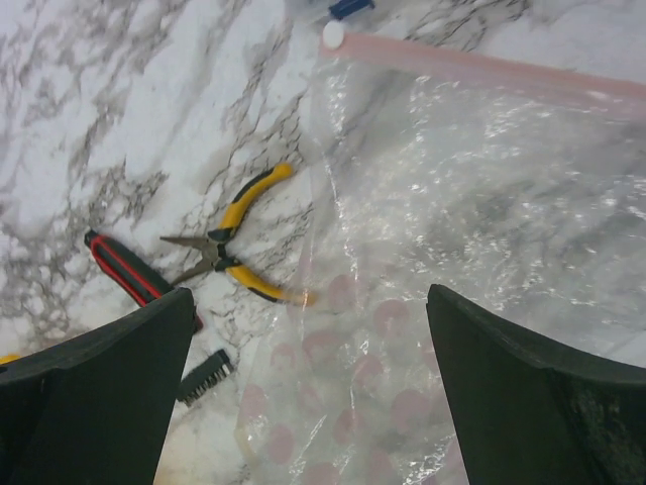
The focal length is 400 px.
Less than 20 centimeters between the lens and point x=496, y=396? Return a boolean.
True
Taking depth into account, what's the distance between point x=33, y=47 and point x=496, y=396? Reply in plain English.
The distance from point x=33, y=47 to point x=496, y=396 is 54.7 centimeters.
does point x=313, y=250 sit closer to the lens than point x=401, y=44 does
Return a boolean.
False
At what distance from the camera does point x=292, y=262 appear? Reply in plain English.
The z-distance from the camera to point x=292, y=262 is 33.0 centimeters.
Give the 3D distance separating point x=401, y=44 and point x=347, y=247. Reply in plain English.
In the real scene, point x=401, y=44 and point x=347, y=247 are separated by 15.1 centimeters, point to point.
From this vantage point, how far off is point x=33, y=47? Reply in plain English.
The camera is separated from point x=33, y=47 by 42.5 centimeters.
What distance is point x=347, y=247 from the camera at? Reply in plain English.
The range from the camera to point x=347, y=247 is 31.1 centimeters.
